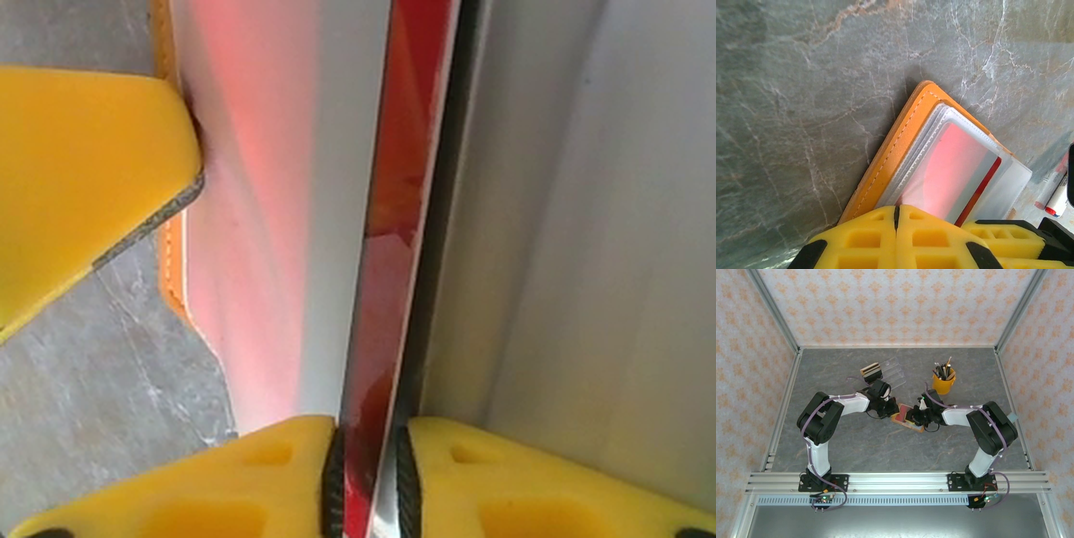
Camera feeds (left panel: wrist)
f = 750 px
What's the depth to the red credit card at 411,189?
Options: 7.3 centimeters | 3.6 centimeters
7.3 centimeters
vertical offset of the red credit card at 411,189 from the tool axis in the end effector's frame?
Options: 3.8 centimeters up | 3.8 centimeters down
3.8 centimeters up
